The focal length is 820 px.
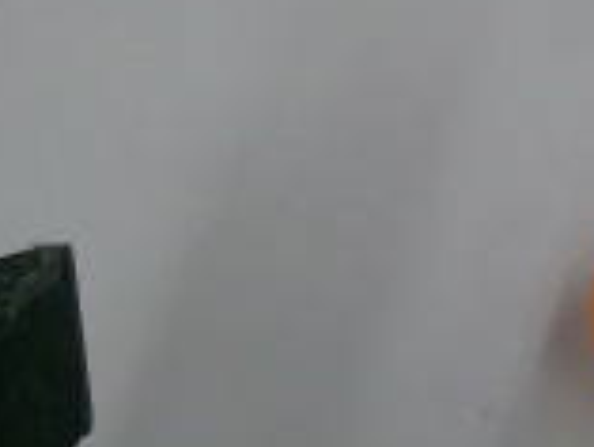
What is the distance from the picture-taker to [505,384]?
213 millimetres

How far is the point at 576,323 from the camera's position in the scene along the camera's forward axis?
213 mm

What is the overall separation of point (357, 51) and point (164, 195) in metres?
0.08

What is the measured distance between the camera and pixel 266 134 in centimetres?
26.9

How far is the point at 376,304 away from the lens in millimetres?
234

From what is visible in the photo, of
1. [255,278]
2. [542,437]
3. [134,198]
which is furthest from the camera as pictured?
[134,198]

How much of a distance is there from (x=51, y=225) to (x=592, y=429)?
183mm

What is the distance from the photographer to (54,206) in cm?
28.6

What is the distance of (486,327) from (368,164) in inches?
2.51

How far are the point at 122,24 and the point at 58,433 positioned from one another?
0.810ft

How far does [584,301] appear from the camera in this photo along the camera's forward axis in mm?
214

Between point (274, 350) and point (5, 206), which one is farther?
point (5, 206)

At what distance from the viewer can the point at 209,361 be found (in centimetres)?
24.5

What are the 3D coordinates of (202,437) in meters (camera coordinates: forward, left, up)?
(0.237, 0.026, -0.060)

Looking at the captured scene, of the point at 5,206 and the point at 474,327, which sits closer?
the point at 474,327

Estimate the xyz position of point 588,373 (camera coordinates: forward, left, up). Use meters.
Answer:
(0.207, -0.076, -0.039)

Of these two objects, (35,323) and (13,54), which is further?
(13,54)

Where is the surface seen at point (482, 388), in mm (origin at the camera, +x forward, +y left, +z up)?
(214, -50, -44)

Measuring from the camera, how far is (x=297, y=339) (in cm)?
23.8

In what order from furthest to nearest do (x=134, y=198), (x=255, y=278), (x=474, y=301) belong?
(x=134, y=198), (x=255, y=278), (x=474, y=301)

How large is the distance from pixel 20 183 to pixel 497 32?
6.61 inches

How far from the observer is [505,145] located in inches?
9.42

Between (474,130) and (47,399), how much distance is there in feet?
0.61
